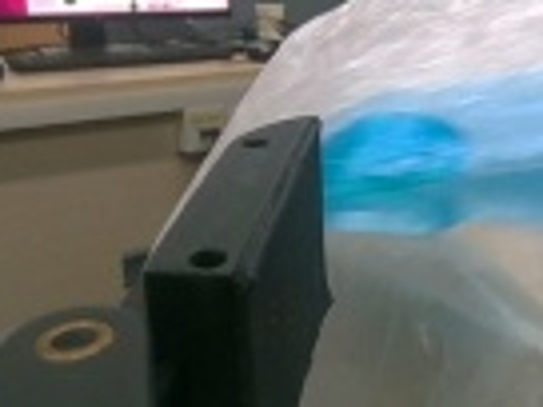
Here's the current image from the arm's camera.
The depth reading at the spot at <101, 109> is 155.4 cm.
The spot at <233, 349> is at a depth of 7.6 cm.
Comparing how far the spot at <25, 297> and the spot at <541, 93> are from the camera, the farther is the spot at <25, 297>.
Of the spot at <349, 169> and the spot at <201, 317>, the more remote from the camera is the spot at <349, 169>.
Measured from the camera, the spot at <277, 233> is 8.4 cm away.
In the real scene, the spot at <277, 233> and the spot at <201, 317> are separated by 1.2 cm, point to point.
